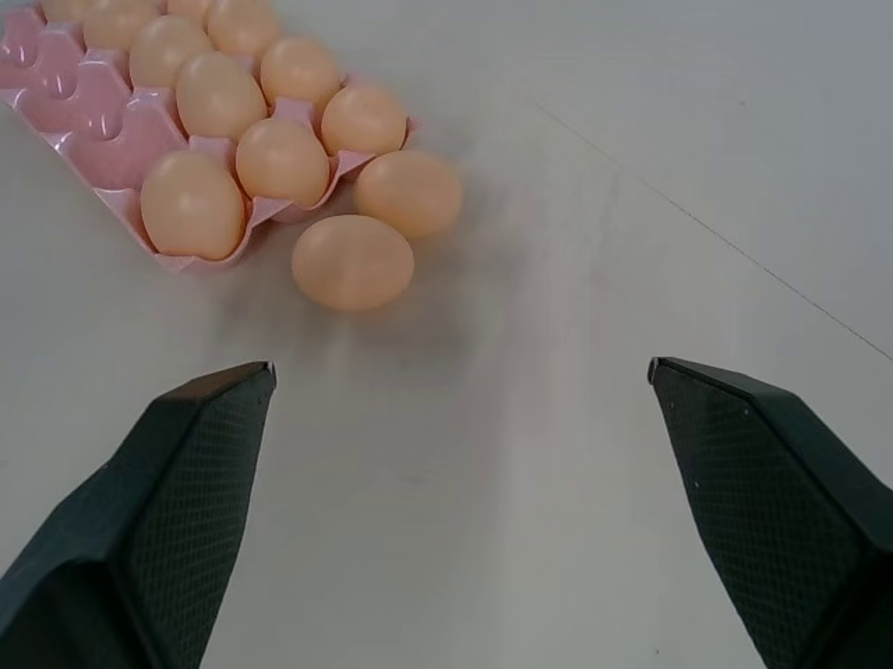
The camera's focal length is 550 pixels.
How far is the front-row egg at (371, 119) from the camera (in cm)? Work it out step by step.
True span ≈ 4.0 cm
Edge pixels: (323, 119), (406, 119)
Apparent span = 406 - 323 = 83 px
Depth = focal length × true span / apparent span = 550 × 4.0 / 83 = 26.5 cm
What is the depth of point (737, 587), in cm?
7.5
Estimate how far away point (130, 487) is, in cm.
6.1
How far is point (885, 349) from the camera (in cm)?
23.8
